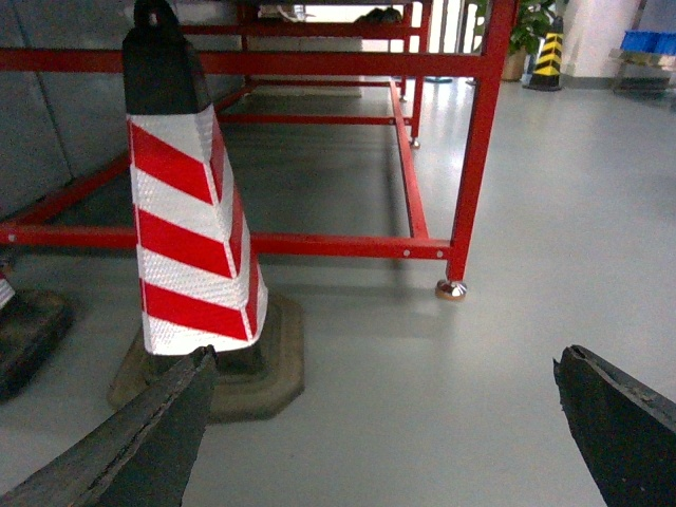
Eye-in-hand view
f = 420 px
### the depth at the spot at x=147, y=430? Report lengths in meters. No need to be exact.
0.07

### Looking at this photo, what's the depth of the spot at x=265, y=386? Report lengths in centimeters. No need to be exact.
79

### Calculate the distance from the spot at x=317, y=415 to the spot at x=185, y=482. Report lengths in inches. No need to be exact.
29

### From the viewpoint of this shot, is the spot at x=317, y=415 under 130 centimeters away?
Yes.

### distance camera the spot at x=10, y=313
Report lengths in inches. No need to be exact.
35

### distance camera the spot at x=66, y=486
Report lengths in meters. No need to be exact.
0.06

